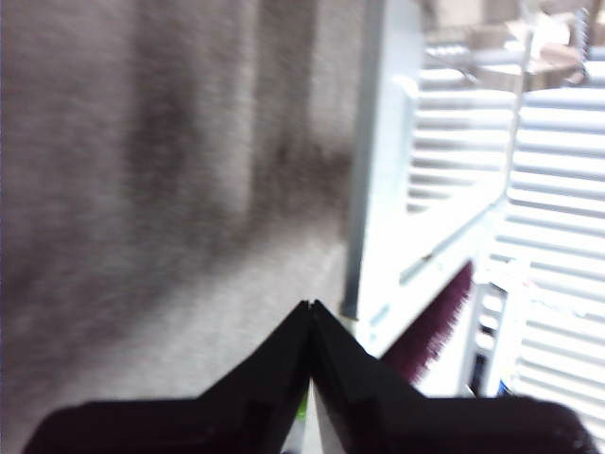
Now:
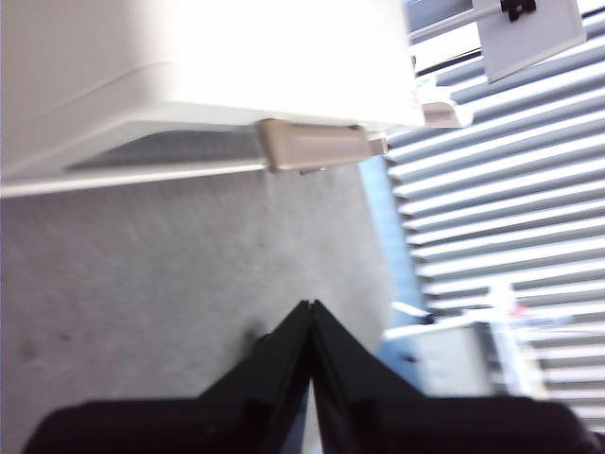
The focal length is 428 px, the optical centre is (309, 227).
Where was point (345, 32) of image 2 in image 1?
out of view
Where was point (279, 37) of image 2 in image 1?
out of view
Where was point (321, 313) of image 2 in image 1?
on the gripper
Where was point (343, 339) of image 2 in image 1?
on the gripper
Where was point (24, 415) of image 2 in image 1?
[247, 253]
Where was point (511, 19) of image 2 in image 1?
out of view
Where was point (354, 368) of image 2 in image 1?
on the gripper
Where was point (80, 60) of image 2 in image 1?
out of view
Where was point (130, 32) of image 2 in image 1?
out of view
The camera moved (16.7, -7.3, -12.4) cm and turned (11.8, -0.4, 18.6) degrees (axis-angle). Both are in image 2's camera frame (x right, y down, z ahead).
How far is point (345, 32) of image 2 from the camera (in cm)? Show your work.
In image 1: out of view, so can't triangulate
Estimated depth ≈ 27.3 cm
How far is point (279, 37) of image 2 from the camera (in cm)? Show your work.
In image 1: out of view, so can't triangulate
Estimated depth ≈ 19.8 cm
